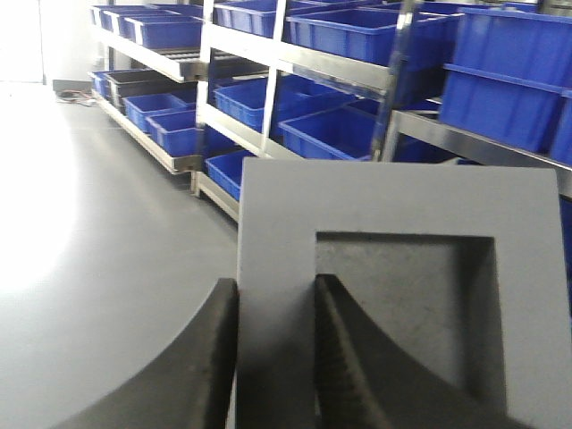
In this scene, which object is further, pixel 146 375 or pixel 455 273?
pixel 455 273

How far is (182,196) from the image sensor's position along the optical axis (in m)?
2.666

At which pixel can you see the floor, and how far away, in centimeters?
(90, 269), 186.7 centimeters

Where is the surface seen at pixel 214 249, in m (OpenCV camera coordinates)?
(-0.297, 0.266, 2.139)

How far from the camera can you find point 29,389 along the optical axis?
4.196 ft

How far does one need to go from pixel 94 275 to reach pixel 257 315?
1893mm

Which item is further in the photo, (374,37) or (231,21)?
(231,21)

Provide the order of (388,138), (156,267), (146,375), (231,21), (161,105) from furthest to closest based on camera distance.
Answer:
(161,105) → (231,21) → (156,267) → (388,138) → (146,375)

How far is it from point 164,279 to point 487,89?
139.4 centimetres

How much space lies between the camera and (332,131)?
199.3 cm

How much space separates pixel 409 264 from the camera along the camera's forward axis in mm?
135

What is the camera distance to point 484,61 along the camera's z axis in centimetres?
116.2

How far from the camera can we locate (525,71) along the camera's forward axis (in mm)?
1079

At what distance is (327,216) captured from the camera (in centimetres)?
12.3

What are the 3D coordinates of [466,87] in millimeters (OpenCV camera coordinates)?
(528, -297, 1222)

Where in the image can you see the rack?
[270,80]

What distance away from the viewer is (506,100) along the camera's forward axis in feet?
3.719

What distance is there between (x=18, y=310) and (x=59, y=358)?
0.312 meters

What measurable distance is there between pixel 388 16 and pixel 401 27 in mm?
555
